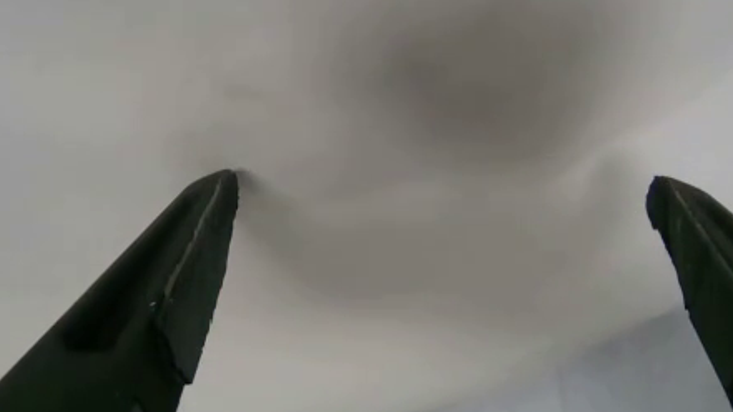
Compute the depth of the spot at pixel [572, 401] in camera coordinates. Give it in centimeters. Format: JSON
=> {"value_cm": 66.0}
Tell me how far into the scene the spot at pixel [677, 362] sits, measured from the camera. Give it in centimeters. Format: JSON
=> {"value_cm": 60.2}
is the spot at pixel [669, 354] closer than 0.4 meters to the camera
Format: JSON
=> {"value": false}
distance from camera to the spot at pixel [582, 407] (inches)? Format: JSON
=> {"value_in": 25.6}
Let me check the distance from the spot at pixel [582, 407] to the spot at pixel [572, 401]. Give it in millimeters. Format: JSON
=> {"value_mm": 14}
